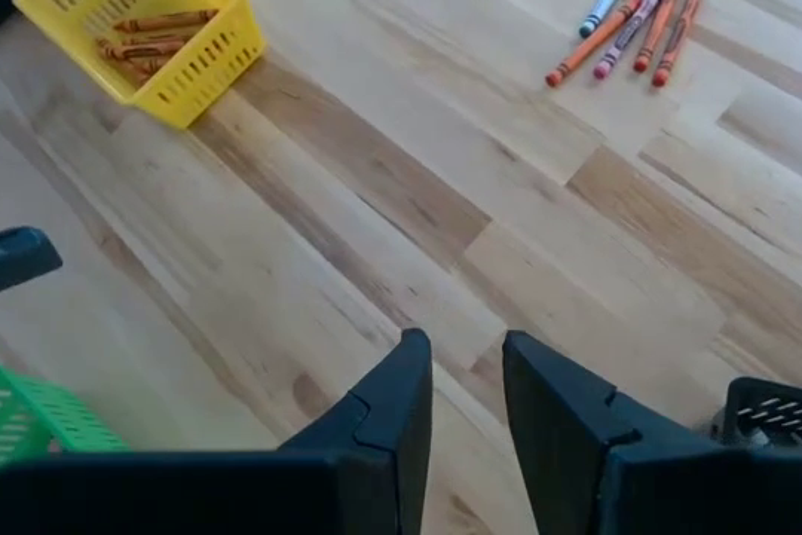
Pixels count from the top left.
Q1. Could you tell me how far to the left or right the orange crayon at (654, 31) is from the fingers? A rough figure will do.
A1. For the orange crayon at (654, 31): 14 centimetres to the right.

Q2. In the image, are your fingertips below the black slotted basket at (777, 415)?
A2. No.

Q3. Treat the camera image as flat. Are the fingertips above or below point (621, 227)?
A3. The fingertips appear below point (621, 227) in the camera image.

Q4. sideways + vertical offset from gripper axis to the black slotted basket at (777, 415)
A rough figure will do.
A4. The offset is 15 centimetres to the right and 9 centimetres down.

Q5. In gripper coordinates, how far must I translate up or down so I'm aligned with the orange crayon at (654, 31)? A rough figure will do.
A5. In the tool frame, the vertical correction needed to align with the orange crayon at (654, 31) is 9 centimetres up.

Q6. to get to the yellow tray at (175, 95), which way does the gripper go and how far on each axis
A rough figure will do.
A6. Travel 18 centimetres to the left, 5 centimetres up and 25 centimetres forward.

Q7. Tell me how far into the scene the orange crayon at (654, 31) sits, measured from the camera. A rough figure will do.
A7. That's 31 centimetres.

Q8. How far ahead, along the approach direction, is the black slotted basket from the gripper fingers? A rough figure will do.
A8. Still 9 centimetres.

